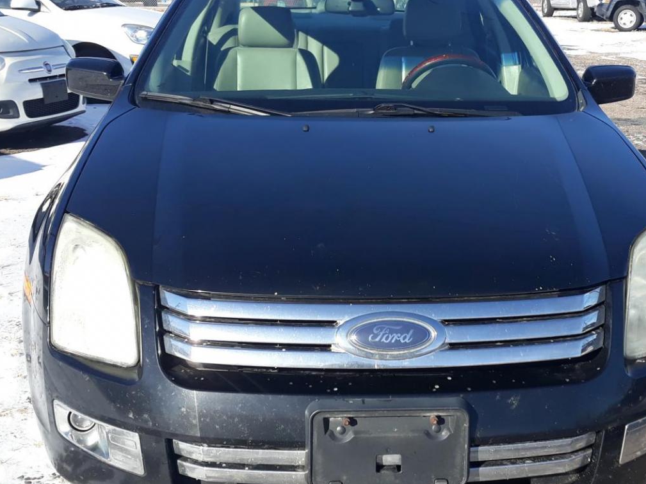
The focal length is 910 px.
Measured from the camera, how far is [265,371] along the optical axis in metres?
2.02

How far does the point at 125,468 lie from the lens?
7.03 ft

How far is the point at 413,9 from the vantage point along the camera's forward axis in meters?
3.60

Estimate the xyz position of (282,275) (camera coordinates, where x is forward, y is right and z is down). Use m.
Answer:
(2.07, -0.09, 0.08)

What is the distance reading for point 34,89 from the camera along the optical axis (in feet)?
24.3

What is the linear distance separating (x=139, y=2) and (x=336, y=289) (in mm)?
30427

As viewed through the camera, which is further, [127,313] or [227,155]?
[227,155]

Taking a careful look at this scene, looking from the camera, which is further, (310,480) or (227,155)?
(227,155)

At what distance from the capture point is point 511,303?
6.72 feet

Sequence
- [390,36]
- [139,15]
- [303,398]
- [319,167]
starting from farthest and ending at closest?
[139,15] → [390,36] → [319,167] → [303,398]

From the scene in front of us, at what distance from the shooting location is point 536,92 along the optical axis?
322 centimetres

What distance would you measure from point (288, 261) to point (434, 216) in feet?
1.39

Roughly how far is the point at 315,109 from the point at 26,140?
18.5 feet

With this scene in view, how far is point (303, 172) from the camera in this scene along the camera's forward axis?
2.50m

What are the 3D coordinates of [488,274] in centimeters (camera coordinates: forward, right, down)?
(208, 38, 8)

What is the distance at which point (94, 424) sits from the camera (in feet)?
7.15

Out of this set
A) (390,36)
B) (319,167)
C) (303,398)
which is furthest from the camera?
(390,36)

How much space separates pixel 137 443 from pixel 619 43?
1734 centimetres

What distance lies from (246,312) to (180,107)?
120 cm

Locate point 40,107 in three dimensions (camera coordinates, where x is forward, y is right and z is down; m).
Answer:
(7.49, -2.28, -1.09)

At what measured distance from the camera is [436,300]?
6.70ft

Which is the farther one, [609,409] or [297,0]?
[297,0]

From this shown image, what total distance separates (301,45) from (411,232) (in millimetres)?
1457
